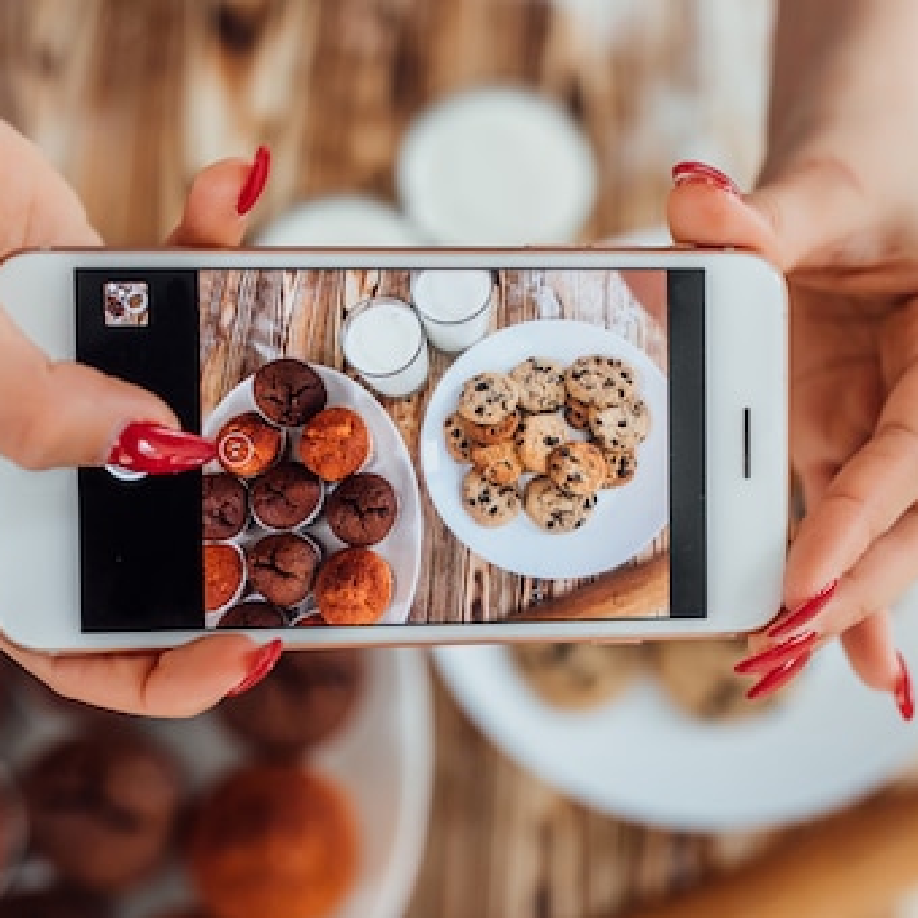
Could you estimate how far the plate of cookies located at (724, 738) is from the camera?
81.2 centimeters
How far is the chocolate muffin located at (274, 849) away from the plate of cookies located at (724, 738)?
19.5 centimeters
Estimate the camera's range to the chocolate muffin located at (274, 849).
77.2 centimeters
